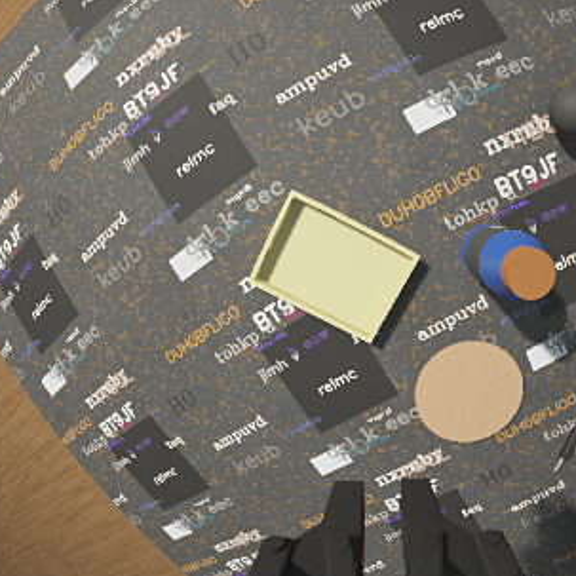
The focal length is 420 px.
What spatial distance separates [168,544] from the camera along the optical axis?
43.2cm

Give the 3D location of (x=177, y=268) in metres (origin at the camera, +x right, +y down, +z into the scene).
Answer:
(-0.093, -0.018, 0.350)

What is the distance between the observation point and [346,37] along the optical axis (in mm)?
286

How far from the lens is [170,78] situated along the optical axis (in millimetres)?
319

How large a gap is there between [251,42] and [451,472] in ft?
1.355

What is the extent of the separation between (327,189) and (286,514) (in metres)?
0.313

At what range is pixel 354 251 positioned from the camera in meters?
0.316

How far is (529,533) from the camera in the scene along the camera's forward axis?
13.34 inches

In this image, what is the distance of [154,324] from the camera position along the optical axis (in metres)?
0.366

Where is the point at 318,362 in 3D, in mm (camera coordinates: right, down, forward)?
(25, 61, 343)

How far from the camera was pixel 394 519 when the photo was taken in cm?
36.4

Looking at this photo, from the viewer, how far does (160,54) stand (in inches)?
12.43
